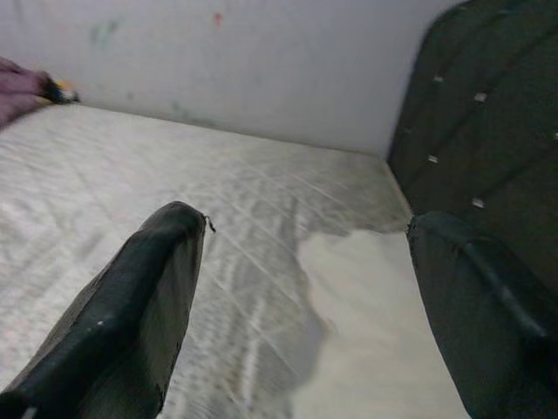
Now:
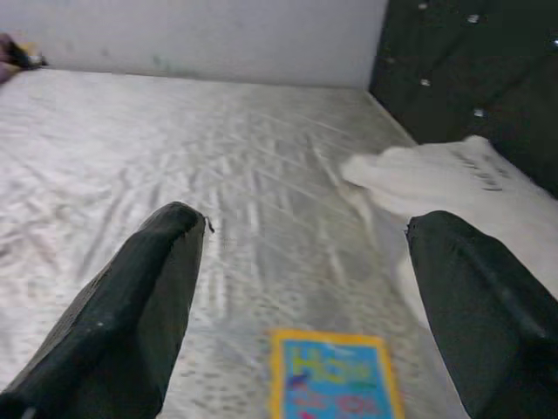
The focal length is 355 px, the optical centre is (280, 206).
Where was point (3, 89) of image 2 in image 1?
[26, 119]
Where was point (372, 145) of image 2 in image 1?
[365, 219]
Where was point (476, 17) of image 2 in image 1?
[484, 96]
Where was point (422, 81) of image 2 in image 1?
[430, 157]
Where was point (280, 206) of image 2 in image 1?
[223, 277]
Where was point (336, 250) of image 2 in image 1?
[262, 344]
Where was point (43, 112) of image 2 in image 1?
[46, 143]
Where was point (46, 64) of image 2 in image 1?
[78, 100]
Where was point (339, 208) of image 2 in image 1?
[292, 290]
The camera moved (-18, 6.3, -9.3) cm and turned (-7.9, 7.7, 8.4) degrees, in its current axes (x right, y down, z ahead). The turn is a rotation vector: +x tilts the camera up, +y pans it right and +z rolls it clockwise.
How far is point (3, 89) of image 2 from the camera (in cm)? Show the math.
Match in image 1: (26, 119)
Lens distortion: small
Without the rotation = (26, 119) rotated by (7.9, -7.7, -8.4) degrees = (-83, 100)
Parallax in x = -83 - 3 = -86 px
Pixels from centre = -83 - 280 = -363 px
Depth = (focal length * move right - pixels from centre * move ahead) / parallax = (355 * (-18) - (-363) * (-9.3)) / (-86) = (-6390 - 3375.9) / (-86) = -9765.9 / (-86) = 113.6 cm
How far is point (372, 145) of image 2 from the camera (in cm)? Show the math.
Match in image 1: (365, 219)
Lens distortion: small
Without the rotation = (365, 219) rotated by (7.9, -7.7, -8.4) degrees = (314, 161)
Parallax in x = 314 - 372 = -58 px
Pixels from centre = 314 - 280 = 34 px
Depth = (focal length * move right - pixels from centre * move ahead) / parallax = (355 * (-18) - 34 * (-9.3)) / (-58) = (-6390 - (-316.2)) / (-58) = -6073.8 / (-58) = 104.7 cm
